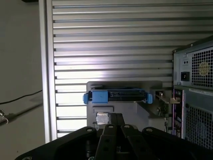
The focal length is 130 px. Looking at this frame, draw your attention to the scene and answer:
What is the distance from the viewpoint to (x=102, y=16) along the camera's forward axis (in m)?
0.369

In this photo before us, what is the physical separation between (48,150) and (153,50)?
0.363 meters

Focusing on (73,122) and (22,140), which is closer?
(73,122)

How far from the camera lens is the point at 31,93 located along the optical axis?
3.864ft

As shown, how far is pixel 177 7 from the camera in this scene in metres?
0.367

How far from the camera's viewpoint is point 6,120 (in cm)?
46.5

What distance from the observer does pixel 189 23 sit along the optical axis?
0.370 m

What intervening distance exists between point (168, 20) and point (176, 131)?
310 mm

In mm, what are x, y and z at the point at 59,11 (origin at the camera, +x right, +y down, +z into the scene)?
(-134, -197, 368)

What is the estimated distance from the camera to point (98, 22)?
1.212 feet

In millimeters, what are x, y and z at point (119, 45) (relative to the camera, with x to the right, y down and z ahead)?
(36, -101, 373)

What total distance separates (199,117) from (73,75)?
320 millimetres

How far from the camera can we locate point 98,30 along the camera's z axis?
0.371 metres

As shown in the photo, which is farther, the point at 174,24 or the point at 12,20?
the point at 12,20

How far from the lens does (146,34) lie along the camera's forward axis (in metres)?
0.372

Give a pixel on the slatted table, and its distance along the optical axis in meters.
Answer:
(116, 40), 0.372 meters

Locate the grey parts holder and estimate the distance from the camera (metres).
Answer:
[139,111], 0.341 metres

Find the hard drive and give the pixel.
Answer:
(126, 95)

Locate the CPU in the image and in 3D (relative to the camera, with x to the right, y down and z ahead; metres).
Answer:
[102,118], at (-0.011, 0.101, 0.364)

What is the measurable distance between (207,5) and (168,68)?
206 millimetres

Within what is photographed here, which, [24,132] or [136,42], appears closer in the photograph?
[136,42]
